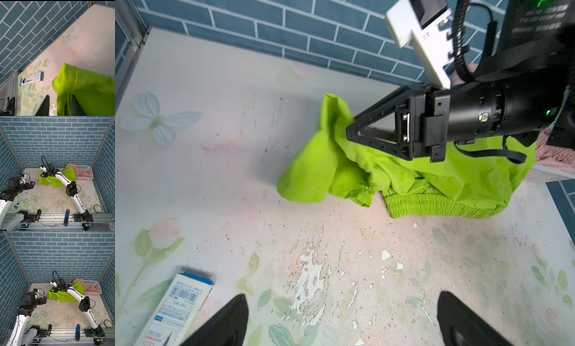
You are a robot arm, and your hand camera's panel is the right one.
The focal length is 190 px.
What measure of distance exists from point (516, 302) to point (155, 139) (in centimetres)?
81.7

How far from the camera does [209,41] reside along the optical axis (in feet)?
1.540

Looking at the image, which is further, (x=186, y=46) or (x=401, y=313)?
(x=186, y=46)

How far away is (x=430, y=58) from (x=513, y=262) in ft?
1.837

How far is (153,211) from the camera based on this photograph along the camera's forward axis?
0.295 m

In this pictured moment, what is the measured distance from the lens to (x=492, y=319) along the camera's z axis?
40.2cm

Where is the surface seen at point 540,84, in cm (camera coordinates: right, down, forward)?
(17.0, -7.2, 17.6)

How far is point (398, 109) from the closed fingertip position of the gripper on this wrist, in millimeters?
171

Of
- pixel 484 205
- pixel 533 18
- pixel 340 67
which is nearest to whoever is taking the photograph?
pixel 533 18

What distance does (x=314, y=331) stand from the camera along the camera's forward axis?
29.2cm

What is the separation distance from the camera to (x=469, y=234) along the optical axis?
0.475m

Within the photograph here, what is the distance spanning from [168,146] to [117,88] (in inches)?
5.67

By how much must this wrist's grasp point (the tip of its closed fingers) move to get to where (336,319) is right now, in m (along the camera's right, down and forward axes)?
(-0.012, 0.172, 0.219)

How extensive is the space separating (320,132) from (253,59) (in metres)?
0.376

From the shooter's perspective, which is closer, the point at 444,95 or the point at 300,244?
the point at 444,95

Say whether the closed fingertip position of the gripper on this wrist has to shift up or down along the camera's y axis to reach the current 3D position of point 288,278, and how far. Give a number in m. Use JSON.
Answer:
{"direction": "down", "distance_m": 0.108}

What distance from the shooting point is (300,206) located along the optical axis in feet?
1.207

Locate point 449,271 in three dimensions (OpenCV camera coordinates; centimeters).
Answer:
(22.9, 20.2, 41.5)

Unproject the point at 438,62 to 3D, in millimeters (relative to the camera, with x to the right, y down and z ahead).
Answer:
(85, -94, 186)

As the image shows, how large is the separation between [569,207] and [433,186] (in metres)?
0.553

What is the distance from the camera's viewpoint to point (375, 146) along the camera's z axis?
0.213 meters

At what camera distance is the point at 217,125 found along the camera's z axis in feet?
1.260

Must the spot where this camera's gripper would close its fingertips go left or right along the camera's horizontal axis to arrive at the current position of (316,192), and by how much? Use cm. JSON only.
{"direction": "left", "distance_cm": 4.5}

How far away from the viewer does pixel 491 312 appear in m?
0.409

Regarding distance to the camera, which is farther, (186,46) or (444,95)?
(186,46)

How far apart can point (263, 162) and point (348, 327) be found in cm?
31.6

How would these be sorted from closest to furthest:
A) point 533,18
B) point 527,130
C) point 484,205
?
point 533,18
point 527,130
point 484,205
